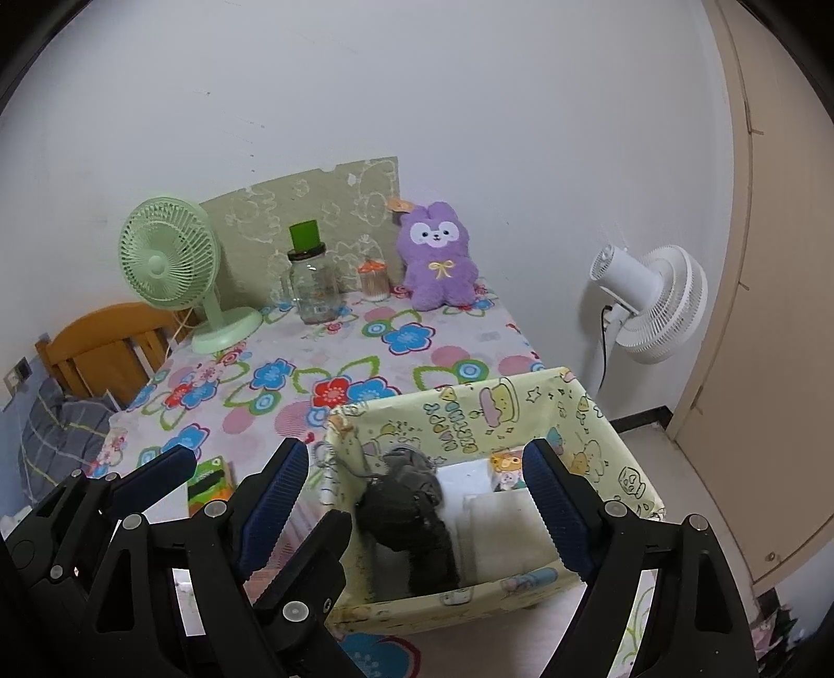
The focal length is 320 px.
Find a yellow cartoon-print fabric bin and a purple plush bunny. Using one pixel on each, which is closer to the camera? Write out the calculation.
Yellow cartoon-print fabric bin: at (464, 422), depth ≈ 25.2 cm
Purple plush bunny: at (432, 243), depth ≈ 55.0 cm
Compare the depths: 25.2 < 55.0
Closer to the camera: yellow cartoon-print fabric bin
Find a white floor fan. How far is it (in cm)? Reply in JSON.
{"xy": [658, 292], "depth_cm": 52.5}
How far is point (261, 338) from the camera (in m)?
0.558
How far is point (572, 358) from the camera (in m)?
0.854
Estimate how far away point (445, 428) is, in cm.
25.1
